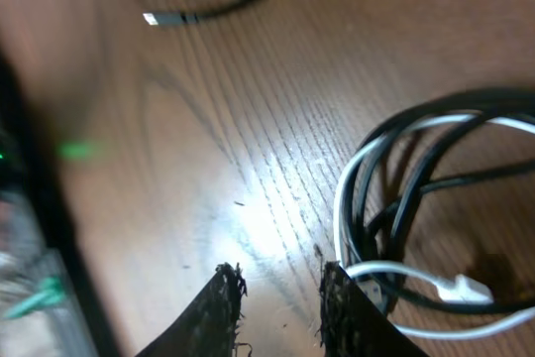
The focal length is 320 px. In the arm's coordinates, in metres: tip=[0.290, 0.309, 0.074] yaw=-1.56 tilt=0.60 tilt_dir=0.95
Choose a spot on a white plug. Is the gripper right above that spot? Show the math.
White plug: at (470, 292)
Spot straight below the gripper: (341, 238)
Gap right in the image ≈ 0.054 m
Gap up in the image ≈ -0.013 m
Image right, in the arm's axes = (cos(yaw), sin(yaw)) = (cos(-1.56), sin(-1.56)) = (0.011, -1.000)
Image up, in the arm's axes = (-sin(yaw), cos(yaw)) = (1.000, 0.011)
Move = gap right * image right + gap up * image up = 0.054 * (0.011, -1.000) + (-0.013) * (1.000, 0.011) = (-0.012, -0.054) m
Target = tip + move = (0.290, 0.309) + (-0.012, -0.054) = (0.278, 0.255) m
Length of the move = sqrt((-0.012)^2 + (-0.054)^2) = 0.055 m
Lined up (within 0.02 m)? 0.055 >= 0.02, so no
